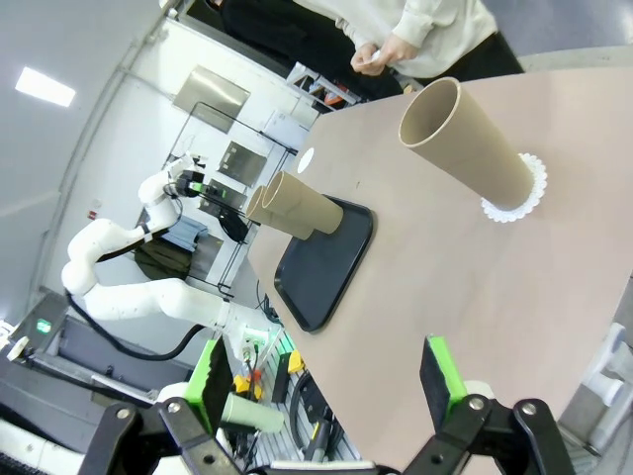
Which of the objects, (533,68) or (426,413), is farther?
(533,68)

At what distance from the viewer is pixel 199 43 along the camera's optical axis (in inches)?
153.75

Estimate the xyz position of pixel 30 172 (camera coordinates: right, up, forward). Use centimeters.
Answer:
(-275.3, 72.4, 258.5)

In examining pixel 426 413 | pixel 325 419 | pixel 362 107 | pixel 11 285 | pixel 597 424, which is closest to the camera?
pixel 597 424

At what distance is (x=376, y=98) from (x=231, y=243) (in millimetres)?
2826

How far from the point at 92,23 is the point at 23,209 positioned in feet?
6.27

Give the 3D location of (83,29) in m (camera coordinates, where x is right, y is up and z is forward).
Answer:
(-2.078, 1.942, 2.254)

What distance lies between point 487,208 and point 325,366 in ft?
1.19

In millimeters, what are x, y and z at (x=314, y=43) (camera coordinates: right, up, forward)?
(-26, 1389, 2156)

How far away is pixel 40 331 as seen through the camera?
13.068 ft

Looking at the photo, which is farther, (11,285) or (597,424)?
(11,285)

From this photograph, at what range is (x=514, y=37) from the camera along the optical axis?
174.7 centimetres

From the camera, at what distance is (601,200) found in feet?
0.92

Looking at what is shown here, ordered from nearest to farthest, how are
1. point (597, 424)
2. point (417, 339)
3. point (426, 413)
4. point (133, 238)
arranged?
point (597, 424) < point (426, 413) < point (417, 339) < point (133, 238)

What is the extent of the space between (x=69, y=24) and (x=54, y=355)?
450.6cm

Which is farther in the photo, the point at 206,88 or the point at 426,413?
the point at 206,88

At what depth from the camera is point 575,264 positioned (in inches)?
11.33

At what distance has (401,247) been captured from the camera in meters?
0.55

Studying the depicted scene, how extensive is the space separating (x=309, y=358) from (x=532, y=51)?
6.742ft

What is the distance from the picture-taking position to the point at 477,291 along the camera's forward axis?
0.39 metres

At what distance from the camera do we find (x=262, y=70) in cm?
425.7

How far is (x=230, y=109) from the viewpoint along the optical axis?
422.3 cm

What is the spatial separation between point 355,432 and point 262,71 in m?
4.65
